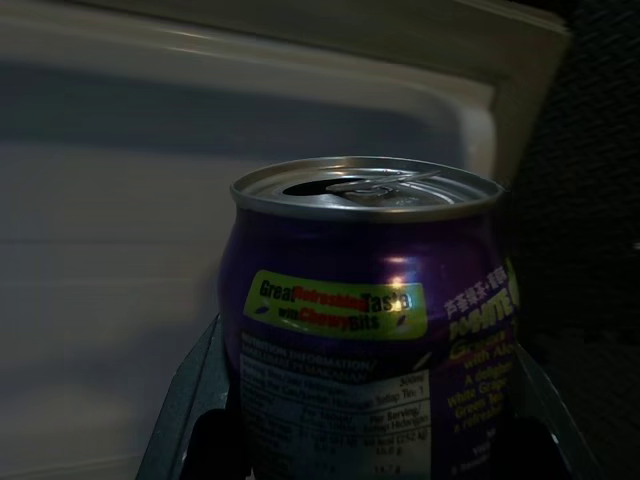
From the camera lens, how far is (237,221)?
7.0 centimetres

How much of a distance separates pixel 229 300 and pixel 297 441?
24 millimetres

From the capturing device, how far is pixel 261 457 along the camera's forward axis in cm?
6.7

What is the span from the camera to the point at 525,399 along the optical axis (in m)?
0.07

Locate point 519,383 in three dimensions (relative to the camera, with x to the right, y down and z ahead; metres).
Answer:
(0.034, 0.024, 0.069)

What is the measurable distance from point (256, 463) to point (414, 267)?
4.5cm

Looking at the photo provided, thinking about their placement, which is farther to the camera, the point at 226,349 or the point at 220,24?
the point at 220,24

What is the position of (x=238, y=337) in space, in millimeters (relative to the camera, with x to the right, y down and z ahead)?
(-13, 15, 64)

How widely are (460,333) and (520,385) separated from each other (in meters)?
0.02

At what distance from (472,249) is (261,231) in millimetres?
35

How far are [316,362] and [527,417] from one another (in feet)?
0.13

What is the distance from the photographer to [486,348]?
0.06 meters

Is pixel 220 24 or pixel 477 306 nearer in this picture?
pixel 477 306

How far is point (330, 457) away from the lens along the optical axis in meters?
0.06

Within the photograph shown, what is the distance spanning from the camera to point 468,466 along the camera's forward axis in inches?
2.53

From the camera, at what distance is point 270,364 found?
0.06m

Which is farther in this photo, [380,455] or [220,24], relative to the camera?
[220,24]

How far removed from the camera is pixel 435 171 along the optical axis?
98mm

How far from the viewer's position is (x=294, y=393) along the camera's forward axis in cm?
5.9

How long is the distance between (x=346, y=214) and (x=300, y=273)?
11 millimetres

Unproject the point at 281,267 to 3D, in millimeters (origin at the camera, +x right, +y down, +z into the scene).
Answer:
(-6, 4, 61)
